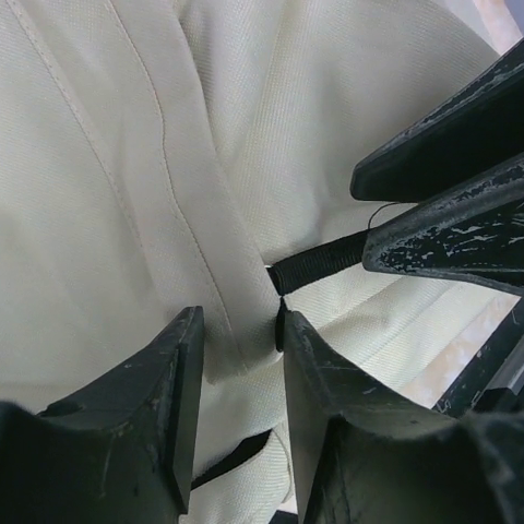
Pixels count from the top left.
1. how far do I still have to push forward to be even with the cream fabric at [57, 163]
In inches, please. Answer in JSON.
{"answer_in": 2.5}
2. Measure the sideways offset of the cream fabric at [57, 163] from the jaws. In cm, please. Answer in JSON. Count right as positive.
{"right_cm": -7.0}
